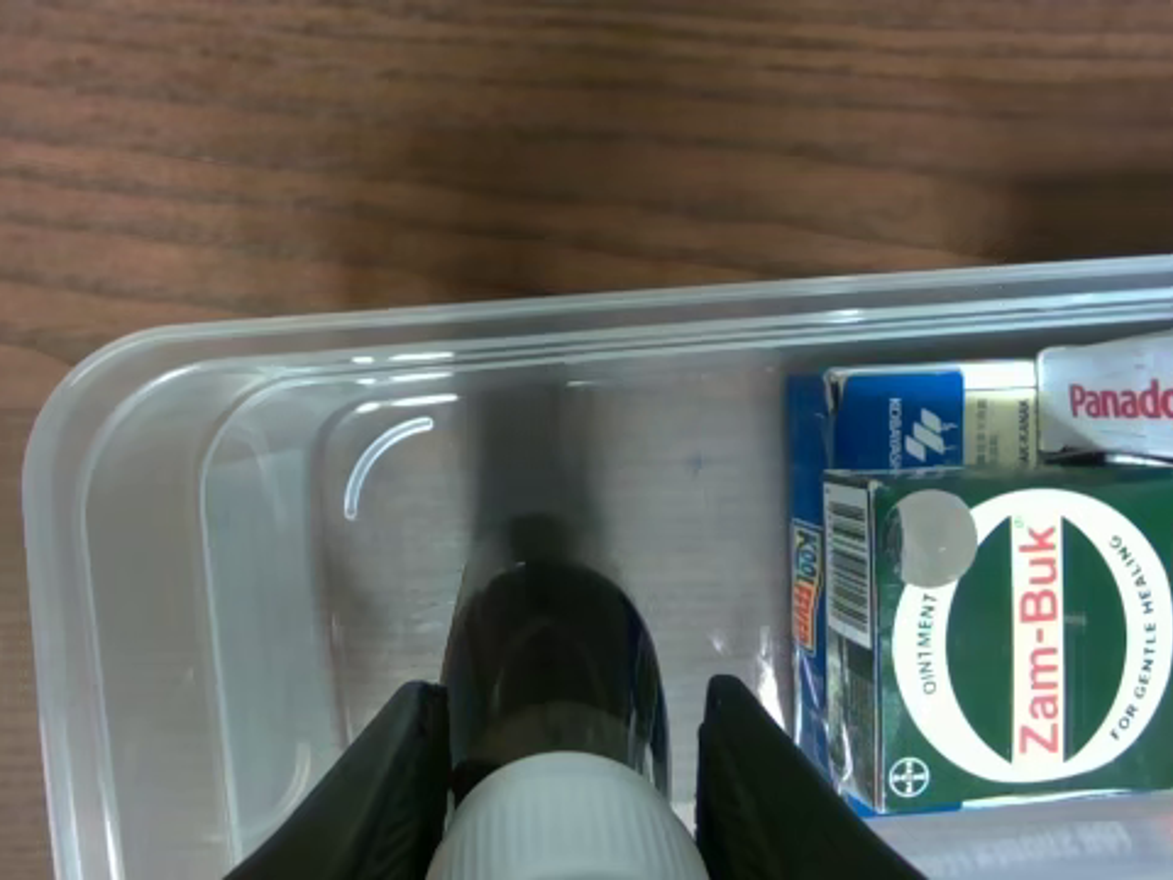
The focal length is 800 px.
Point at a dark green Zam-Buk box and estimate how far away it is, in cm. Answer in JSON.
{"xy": [1003, 573], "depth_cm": 14.6}
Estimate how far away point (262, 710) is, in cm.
19.6
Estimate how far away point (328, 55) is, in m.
0.188
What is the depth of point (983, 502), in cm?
14.7
